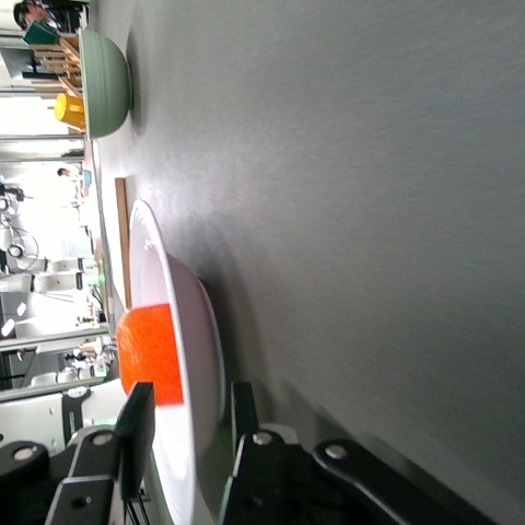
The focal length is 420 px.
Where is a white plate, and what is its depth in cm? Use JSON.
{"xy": [200, 350], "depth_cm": 22.0}
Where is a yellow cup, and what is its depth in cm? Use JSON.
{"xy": [69, 109], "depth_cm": 96.1}
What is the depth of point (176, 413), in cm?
32.8
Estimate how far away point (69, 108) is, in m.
0.96
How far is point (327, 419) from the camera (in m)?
0.15
